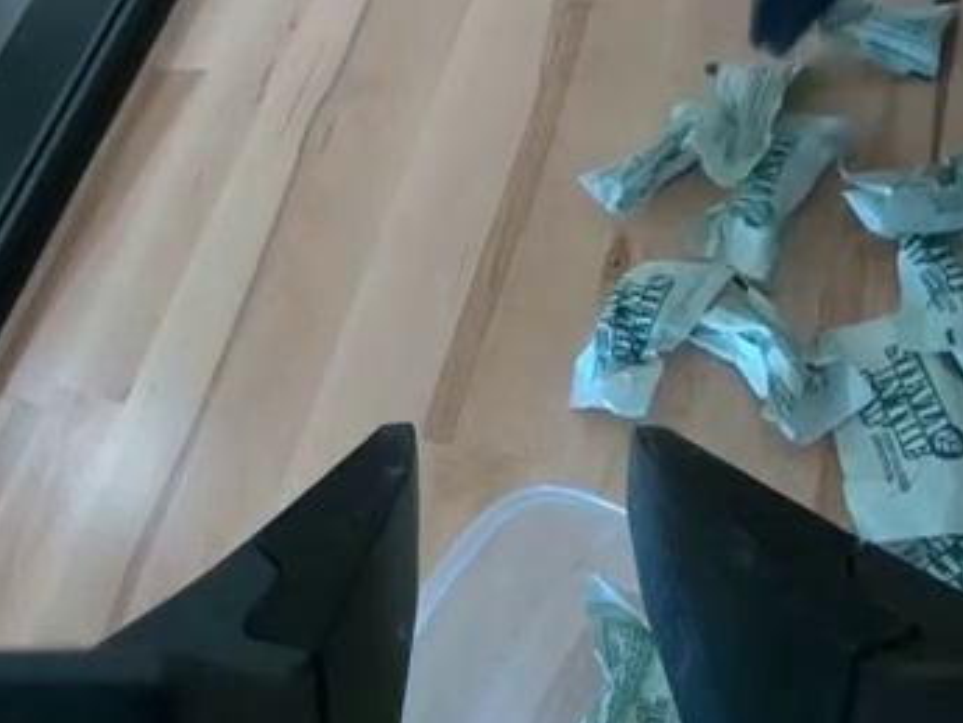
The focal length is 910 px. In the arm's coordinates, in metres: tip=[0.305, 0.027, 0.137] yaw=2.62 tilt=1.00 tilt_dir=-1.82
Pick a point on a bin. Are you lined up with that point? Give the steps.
Bin: pixel (503, 632)
Where the gripper would land if it went straight down: (707, 687)
Gap right in the image ~ -0.051 m
Gap up in the image ~ 0.019 m
Image right, in the arm's axes = (cos(yaw), sin(yaw)) = (cos(2.62), sin(2.62)) = (-0.867, 0.498)
Image up, in the arm's axes = (-sin(yaw), cos(yaw)) = (-0.498, -0.867)
Move = gap right * image right + gap up * image up = -0.051 * (-0.867, 0.498) + 0.019 * (-0.498, -0.867) = (0.035, -0.042) m
New position = tip + move = (0.305, 0.027) + (0.035, -0.042) = (0.340, -0.015) m
Distance to move = sqrt(0.035**2 + (-0.042)**2) = 0.055 m
Lined up (within 0.02 m)? 0.055 >= 0.02, so no
